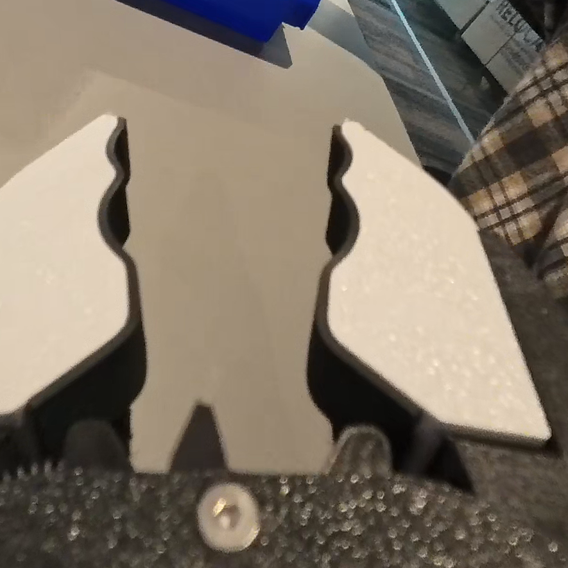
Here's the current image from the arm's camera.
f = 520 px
The spot at pixel 316,55 and the spot at pixel 367,486: which one is nearer to the camera?

spot at pixel 367,486

camera to the spot at pixel 421,29 distance pls
Answer in metres. Leave out the unit.

3.30

Which object has the greater depth, the spot at pixel 166,319 or the spot at pixel 402,131?

spot at pixel 402,131

Say the depth of the spot at pixel 120,0. Answer in metres. Leave out the unit.

0.33

